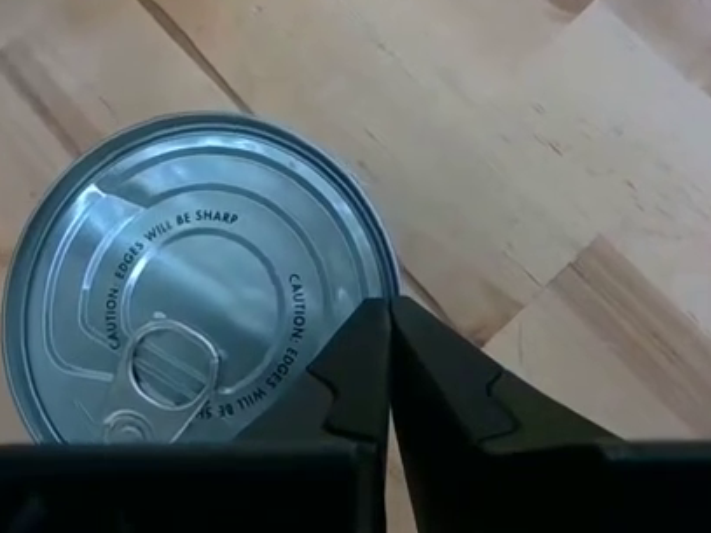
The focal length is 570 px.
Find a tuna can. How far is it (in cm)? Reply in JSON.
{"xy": [201, 256], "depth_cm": 12.1}
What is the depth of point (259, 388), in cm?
11.7
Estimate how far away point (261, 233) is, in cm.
12.2
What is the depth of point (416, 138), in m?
0.149
